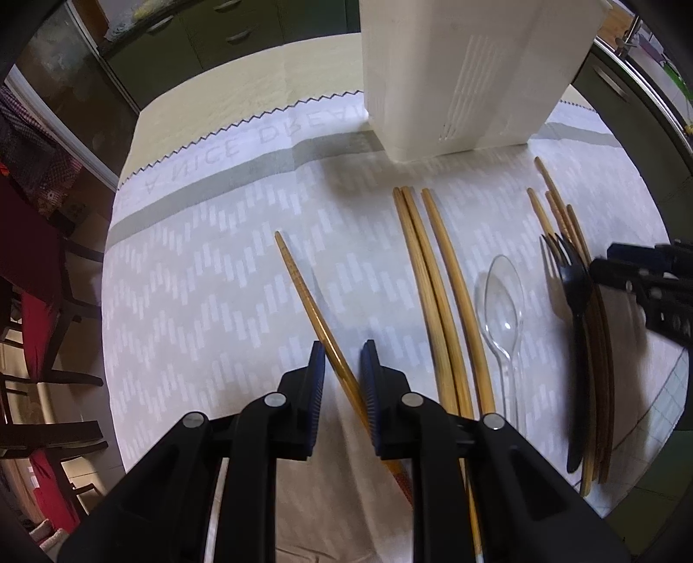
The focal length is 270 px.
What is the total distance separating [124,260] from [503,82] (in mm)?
278

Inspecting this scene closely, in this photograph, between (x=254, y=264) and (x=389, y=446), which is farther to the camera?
(x=254, y=264)

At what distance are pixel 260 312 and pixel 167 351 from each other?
2.70 inches

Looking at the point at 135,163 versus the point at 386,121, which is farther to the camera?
the point at 135,163

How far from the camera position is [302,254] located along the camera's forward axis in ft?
0.47

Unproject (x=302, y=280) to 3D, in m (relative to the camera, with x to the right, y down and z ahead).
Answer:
(-0.022, -0.003, 0.139)

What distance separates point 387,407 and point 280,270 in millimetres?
93

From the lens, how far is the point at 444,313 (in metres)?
0.13

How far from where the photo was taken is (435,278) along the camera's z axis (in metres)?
0.13

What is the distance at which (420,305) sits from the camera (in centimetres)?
13.2

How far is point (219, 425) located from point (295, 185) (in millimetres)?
137

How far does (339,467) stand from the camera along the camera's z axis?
11.3cm

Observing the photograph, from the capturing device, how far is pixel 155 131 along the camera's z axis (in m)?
0.20

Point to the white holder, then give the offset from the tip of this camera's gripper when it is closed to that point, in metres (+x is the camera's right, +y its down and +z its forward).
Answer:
(455,73), offset (0.052, -0.133, -0.044)

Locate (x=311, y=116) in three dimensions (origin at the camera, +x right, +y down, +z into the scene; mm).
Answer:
(-25, -128, 173)

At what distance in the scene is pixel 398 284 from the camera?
136 mm

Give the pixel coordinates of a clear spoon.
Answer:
(504,298)

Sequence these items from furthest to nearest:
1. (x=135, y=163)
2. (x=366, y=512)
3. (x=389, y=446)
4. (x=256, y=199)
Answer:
(x=135, y=163), (x=256, y=199), (x=366, y=512), (x=389, y=446)

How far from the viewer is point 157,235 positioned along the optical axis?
156 mm

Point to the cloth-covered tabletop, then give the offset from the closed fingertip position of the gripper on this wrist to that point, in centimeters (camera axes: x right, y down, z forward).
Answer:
(195, 259), offset (-9.3, -5.1, 1.7)
